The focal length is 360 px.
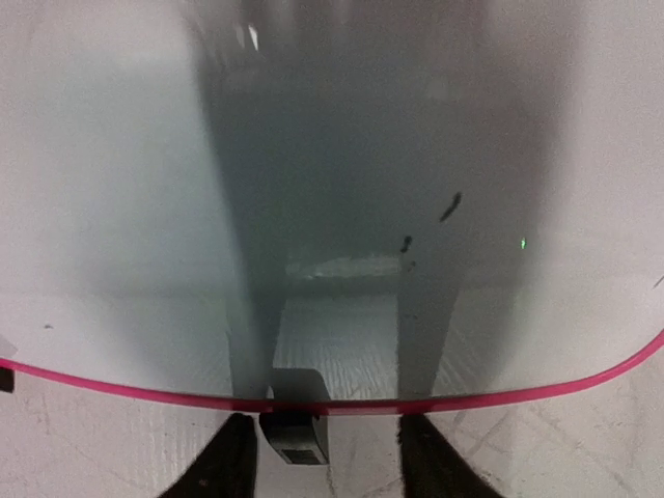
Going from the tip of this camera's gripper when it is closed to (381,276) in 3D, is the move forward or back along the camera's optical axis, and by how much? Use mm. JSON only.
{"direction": "back", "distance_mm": 22}

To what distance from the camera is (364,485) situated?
10.5cm

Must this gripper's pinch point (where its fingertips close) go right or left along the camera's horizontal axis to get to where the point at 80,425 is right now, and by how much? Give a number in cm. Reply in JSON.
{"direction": "left", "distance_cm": 10.8}

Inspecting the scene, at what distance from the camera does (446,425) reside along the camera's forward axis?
0.108m

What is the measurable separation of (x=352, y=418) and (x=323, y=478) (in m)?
0.025

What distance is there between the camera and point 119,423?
0.382 ft

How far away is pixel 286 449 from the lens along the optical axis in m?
0.084

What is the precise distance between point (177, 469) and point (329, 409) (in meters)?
0.066

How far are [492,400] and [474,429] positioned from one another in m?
0.012

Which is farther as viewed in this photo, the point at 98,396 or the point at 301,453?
the point at 98,396

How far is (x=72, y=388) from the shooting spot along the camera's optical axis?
0.121 meters

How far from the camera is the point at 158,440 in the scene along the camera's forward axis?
0.114 m

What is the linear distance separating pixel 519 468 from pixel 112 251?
14.7 centimetres

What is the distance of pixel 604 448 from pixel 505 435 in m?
0.050

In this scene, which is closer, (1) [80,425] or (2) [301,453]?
(2) [301,453]

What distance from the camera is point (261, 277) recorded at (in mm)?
73

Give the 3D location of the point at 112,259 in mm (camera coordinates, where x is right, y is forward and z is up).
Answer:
(-49, 73, -2)

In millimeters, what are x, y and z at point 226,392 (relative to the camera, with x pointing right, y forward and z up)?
(-31, 106, -46)

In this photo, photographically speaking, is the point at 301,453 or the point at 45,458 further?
the point at 45,458

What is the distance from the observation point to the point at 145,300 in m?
0.075

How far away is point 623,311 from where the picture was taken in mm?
105

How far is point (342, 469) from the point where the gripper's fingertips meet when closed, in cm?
2.8

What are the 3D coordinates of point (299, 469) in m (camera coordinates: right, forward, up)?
(-0.009, 0.108, -0.076)

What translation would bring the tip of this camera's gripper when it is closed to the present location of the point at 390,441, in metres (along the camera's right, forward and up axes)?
(0.020, 0.014, -0.014)

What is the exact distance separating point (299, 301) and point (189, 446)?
0.282ft
